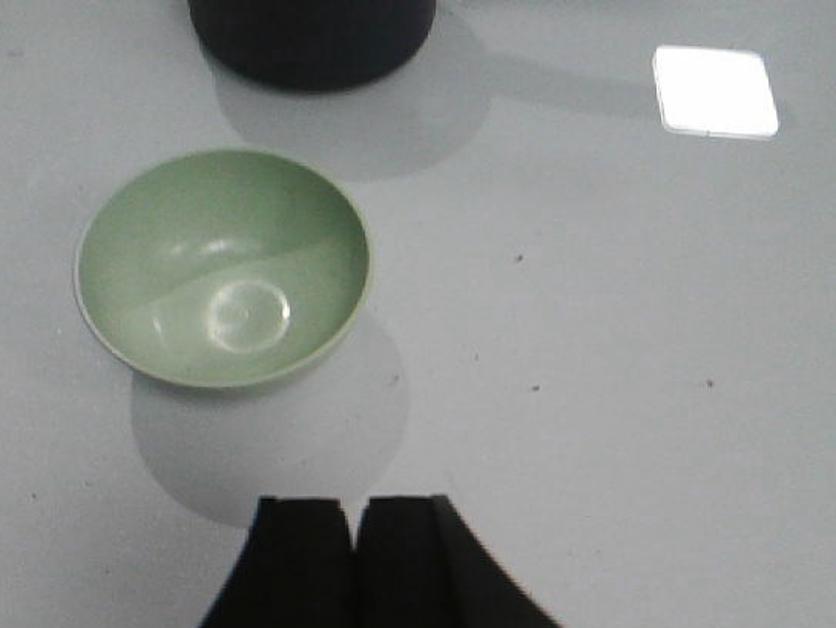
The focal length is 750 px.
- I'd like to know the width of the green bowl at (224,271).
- 0.14 m
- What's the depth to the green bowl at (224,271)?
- 0.41 m
